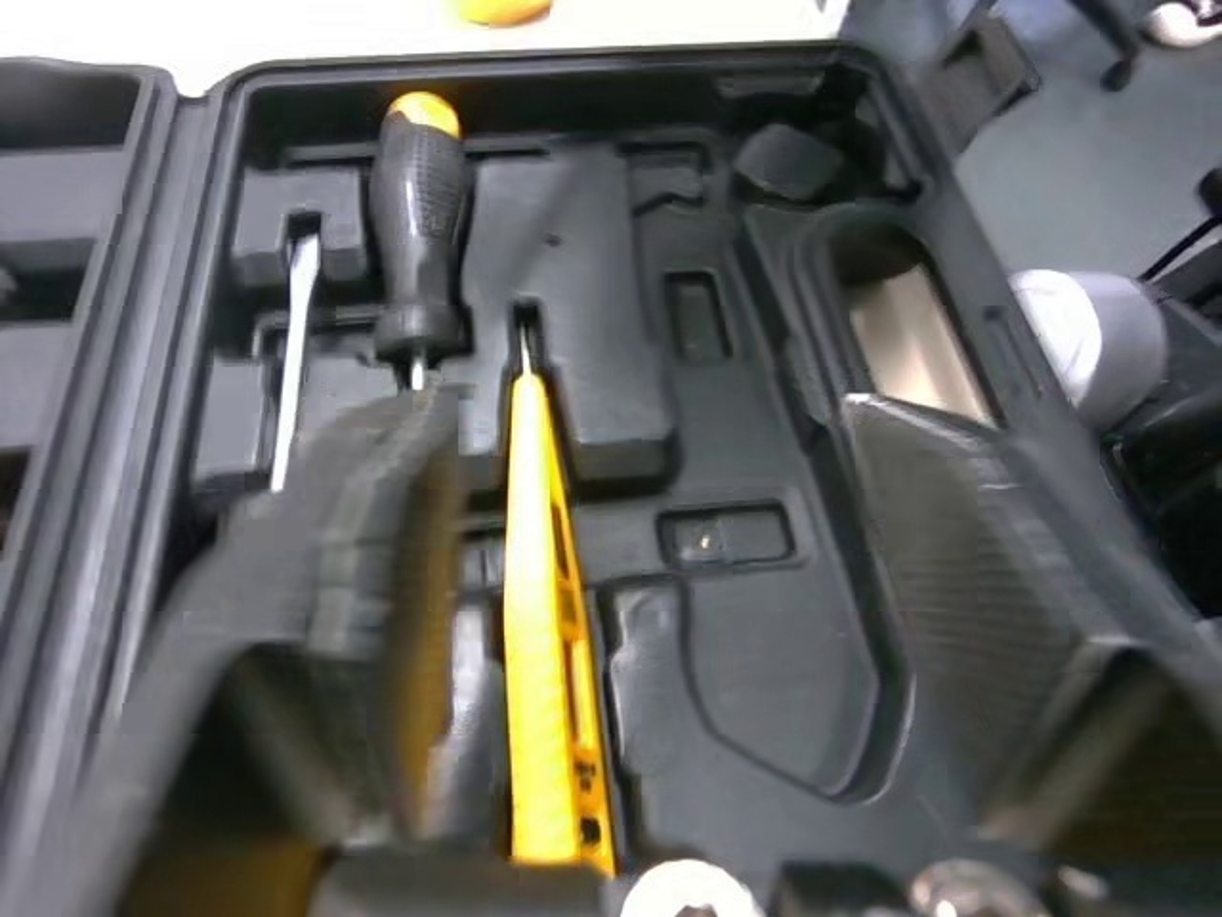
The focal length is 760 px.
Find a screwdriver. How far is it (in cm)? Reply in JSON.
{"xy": [417, 182], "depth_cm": 20.0}
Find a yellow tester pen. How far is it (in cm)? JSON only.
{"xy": [558, 765], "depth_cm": 12.3}
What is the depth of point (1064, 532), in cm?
6.5
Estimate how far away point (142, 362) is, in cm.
16.7
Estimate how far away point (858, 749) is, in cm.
14.0
